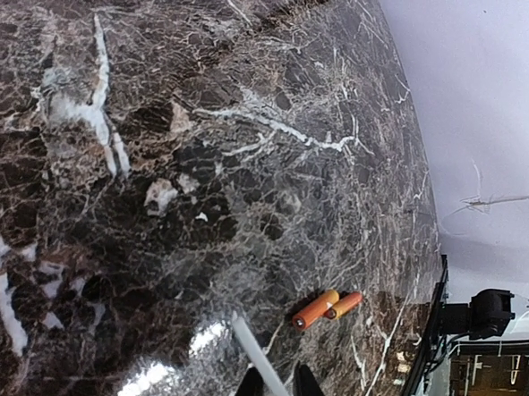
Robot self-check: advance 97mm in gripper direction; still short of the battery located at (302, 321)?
no

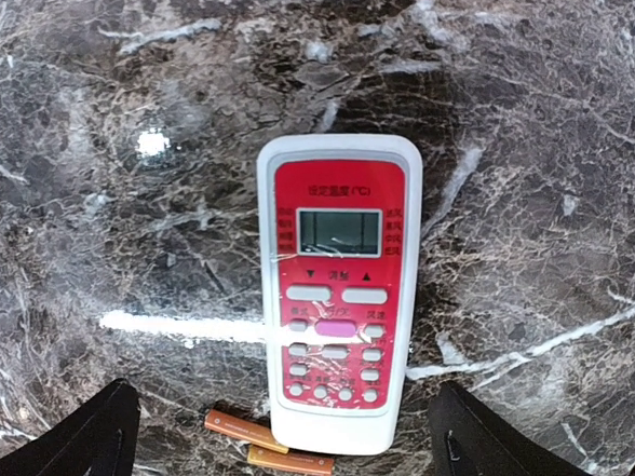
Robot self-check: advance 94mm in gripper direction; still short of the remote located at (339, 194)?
no

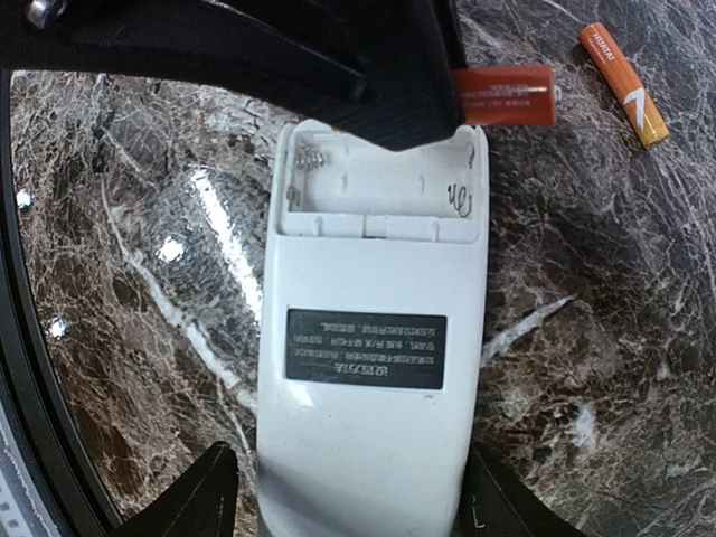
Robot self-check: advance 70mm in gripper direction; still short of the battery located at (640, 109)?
no

